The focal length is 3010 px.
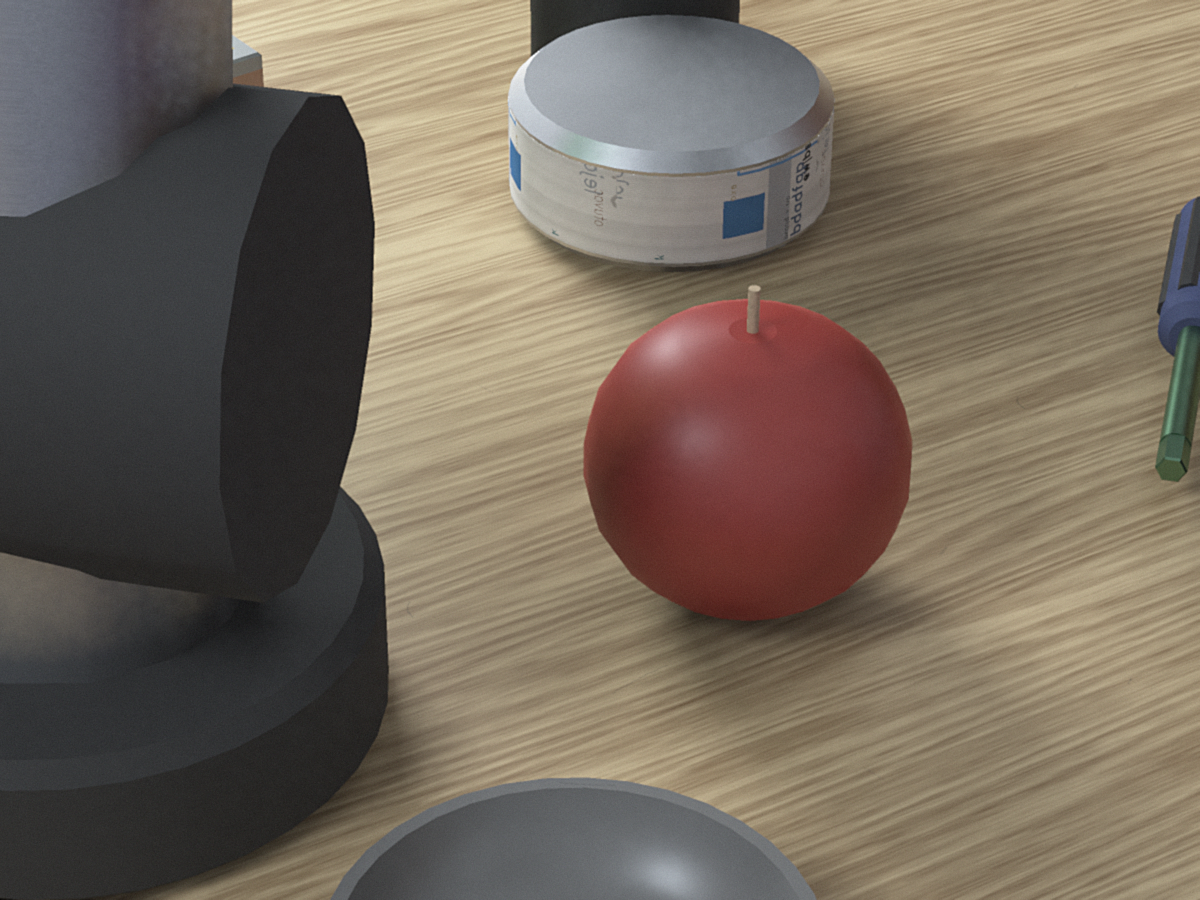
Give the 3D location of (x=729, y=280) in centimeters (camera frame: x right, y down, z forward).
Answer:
(3.3, -4.3, 76.8)

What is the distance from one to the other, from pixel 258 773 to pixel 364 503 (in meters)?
0.12

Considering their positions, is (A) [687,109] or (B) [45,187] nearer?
(B) [45,187]

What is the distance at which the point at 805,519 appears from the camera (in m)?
0.61

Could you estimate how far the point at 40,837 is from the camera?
562 mm

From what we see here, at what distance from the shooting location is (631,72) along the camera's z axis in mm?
787

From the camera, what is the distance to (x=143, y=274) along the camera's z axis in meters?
0.52

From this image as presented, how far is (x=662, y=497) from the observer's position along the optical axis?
0.61 m

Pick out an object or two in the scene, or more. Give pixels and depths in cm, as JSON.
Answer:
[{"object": "can", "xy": [670, 142], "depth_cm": 75.5}]

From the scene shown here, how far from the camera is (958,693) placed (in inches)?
24.79

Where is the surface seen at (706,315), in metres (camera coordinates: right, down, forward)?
(0.022, -0.028, 0.633)

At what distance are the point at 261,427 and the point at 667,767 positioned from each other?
4.78 inches

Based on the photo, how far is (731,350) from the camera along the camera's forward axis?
2.035ft

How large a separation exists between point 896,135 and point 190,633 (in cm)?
32.1

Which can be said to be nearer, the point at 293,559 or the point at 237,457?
the point at 237,457

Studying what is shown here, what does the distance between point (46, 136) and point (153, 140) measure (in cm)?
2.0

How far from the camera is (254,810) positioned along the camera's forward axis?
57.7cm

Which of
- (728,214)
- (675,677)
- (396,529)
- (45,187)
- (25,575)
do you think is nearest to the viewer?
(45,187)
